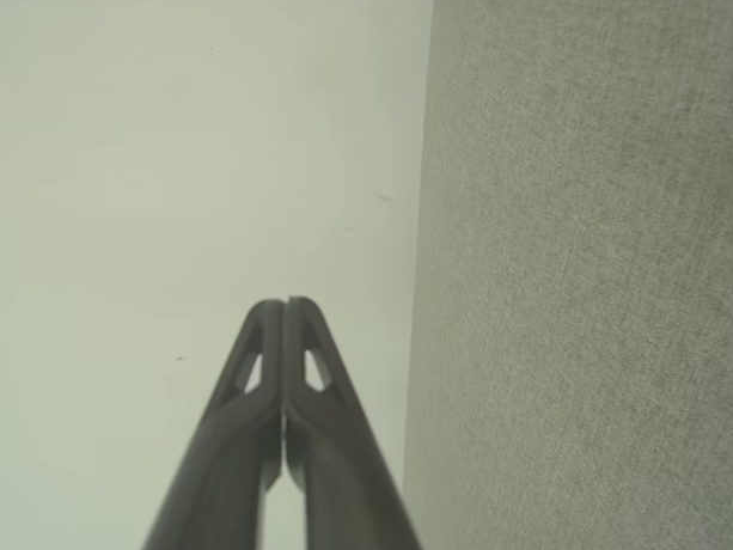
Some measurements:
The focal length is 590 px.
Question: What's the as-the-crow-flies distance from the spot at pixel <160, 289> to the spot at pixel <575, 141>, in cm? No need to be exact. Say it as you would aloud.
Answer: Forty-seven centimetres.

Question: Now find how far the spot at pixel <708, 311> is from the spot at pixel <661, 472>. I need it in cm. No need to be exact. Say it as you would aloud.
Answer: Six centimetres.

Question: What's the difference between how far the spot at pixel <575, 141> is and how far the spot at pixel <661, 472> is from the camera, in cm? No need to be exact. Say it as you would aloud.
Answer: Five centimetres.

